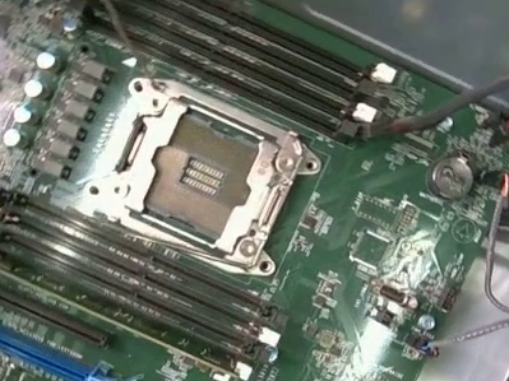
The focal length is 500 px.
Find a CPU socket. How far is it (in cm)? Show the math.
Location: (200, 181)
Opposite edges: (108, 136), (279, 210)
Size in the image = sqrt((279 - 108)^2 + (210 - 136)^2) = 186 px
Real size: about 9.3 cm
Depth = focal length * real size / size in the image = 500 * 9.3 / 186 = 25.0 cm
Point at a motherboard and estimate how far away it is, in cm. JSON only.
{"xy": [152, 226], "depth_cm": 25.4}
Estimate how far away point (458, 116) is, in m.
0.25
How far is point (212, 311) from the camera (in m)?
0.26
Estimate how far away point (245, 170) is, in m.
0.25
